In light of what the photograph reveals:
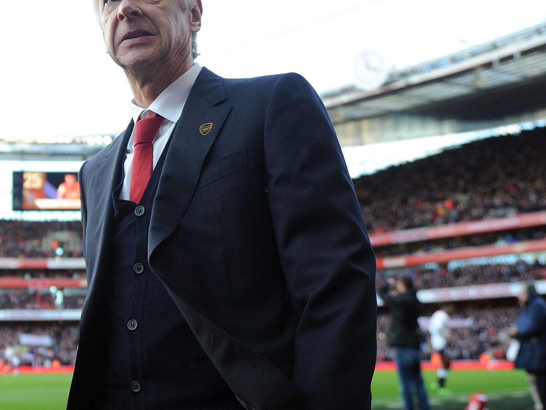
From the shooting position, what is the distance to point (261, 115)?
155 cm

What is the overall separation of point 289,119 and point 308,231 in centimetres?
28

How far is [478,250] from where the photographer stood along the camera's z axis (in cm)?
3826

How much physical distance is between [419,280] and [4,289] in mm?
30100

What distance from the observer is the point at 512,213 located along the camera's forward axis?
37.5m

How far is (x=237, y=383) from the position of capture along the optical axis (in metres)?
1.27

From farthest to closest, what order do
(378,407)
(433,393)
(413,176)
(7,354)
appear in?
1. (413,176)
2. (7,354)
3. (433,393)
4. (378,407)

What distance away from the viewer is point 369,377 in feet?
4.14

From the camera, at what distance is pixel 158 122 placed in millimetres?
1759

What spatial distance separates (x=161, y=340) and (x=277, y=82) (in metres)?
0.65

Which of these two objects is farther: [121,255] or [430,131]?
[430,131]

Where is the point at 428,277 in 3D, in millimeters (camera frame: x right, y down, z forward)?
(9570, 4427, 40824)

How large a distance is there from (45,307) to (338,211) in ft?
165

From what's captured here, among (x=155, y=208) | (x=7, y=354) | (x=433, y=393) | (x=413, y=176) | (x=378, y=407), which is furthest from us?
(x=413, y=176)

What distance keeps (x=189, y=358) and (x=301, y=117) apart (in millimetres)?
581

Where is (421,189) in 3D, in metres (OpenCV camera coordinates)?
(9.72, -1.03, 43.82)

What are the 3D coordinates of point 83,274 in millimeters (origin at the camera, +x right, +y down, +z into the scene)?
(-14366, 5298, 51836)

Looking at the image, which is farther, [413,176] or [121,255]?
[413,176]

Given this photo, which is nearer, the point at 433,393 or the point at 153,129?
the point at 153,129

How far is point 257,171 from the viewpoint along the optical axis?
4.89ft

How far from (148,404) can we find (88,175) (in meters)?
0.87

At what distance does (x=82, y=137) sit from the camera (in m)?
41.8

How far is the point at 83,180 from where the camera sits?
213cm
